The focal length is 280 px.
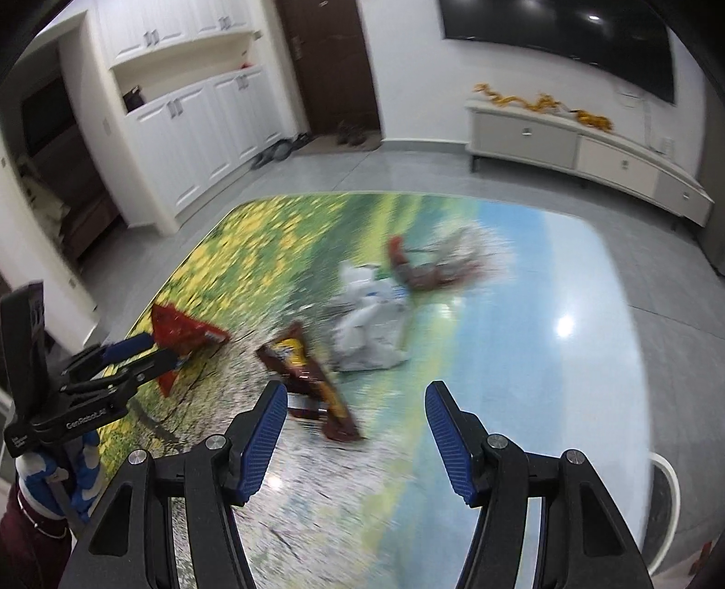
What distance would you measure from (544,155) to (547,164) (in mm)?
59

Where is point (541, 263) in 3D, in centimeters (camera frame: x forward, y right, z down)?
(25.4, 18.8, -3.6)

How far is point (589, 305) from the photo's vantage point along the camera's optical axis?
0.684 ft

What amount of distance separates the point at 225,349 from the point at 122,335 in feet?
4.237

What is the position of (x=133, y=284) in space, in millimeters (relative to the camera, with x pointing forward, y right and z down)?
(1301, -1371, -92)

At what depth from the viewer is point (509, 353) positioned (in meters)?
0.196

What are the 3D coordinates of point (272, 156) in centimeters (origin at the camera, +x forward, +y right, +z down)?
(220.1, -78.1, -122.6)

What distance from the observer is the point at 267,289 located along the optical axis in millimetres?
292

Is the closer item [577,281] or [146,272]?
[577,281]

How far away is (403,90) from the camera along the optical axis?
1.477 metres

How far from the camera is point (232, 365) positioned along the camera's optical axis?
231 mm

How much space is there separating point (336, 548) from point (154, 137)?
82.14 inches

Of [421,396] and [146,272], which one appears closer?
[421,396]

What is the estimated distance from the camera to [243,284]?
308 millimetres

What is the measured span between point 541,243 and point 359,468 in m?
0.293

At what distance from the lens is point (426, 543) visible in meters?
0.117

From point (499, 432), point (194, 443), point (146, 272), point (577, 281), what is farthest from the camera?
point (146, 272)

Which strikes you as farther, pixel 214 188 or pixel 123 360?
pixel 214 188

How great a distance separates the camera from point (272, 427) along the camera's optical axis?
0.092m

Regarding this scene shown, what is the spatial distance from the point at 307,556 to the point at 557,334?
0.827ft

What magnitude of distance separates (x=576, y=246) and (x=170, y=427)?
18.41 inches

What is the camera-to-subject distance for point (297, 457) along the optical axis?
0.168 metres

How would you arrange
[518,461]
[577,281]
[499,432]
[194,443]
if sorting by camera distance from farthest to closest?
[577,281], [194,443], [499,432], [518,461]
